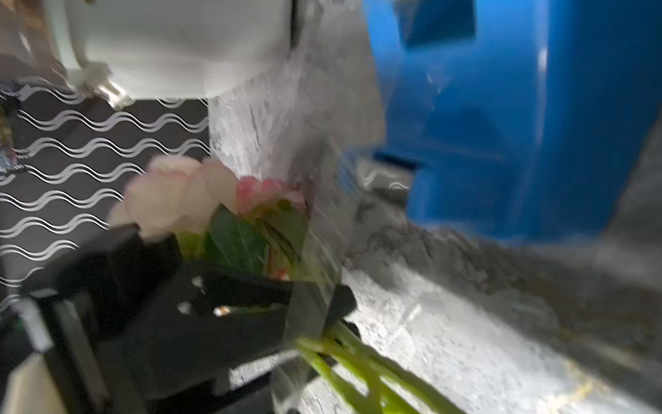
The scene depth at pixel <580, 122> is 0.069 meters.
Between pixel <400, 290> and the bouquet at <204, 199>, the object deeper in the scene is the bouquet at <204, 199>.
The camera sees the blue dispenser at <549, 98> at a depth of 0.065 meters.
Of the two, pixel <197, 226> and pixel <444, 54>, the one nearest the camera is pixel <444, 54>.
Pixel <312, 104> lies at roughly 0.207 meters from the camera.
The estimated depth of pixel <34, 7> from the camera is 0.153 meters.
The photo places pixel <629, 227> at a depth of 0.079 meters.
